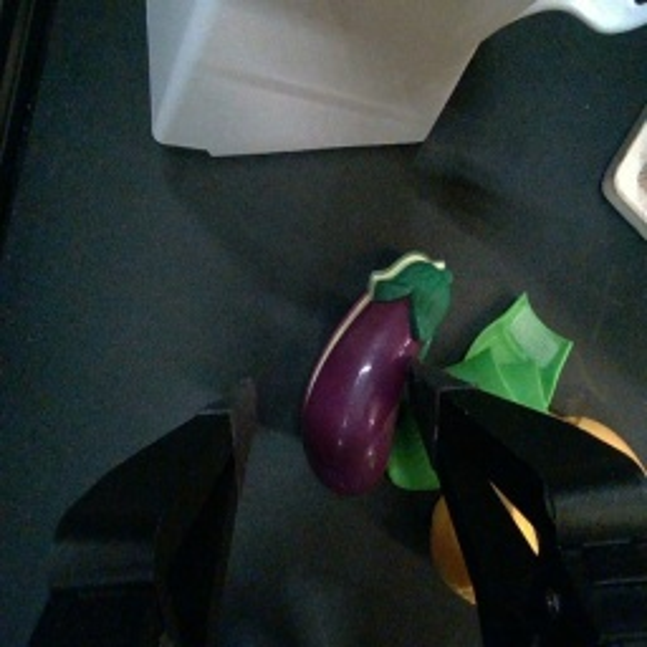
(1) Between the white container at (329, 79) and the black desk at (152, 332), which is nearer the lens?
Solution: The white container
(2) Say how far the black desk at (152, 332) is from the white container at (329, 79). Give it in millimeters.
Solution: About 109mm
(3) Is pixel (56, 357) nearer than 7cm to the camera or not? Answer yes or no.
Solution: No
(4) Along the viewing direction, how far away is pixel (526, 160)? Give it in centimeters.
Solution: About 15.8cm
